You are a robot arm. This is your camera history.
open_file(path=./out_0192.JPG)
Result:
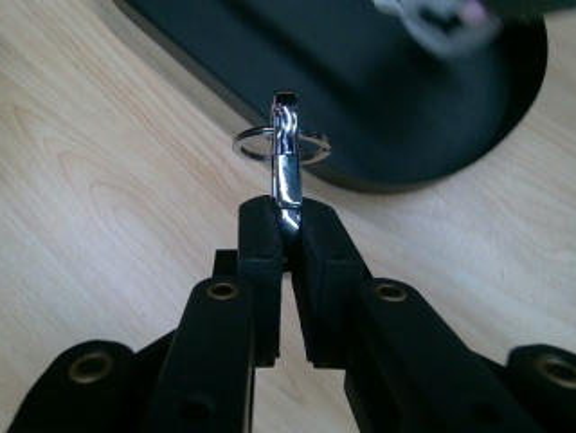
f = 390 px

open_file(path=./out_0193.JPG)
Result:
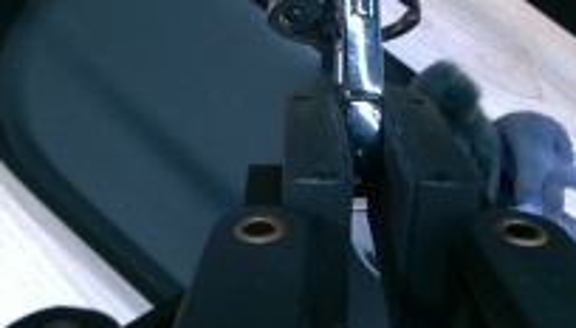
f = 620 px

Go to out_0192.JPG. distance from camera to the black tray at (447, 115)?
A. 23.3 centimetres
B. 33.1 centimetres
A
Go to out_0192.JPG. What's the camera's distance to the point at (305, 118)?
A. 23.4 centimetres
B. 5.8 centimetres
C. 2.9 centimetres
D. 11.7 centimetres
A
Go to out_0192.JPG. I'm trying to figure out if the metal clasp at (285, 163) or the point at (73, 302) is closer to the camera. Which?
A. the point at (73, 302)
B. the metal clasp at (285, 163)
B
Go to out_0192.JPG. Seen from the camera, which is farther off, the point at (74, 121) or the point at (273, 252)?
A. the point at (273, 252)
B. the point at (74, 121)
B
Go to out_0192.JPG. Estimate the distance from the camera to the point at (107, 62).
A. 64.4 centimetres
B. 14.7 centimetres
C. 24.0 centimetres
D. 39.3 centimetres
C
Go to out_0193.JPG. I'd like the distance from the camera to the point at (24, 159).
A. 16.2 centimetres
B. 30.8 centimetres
B
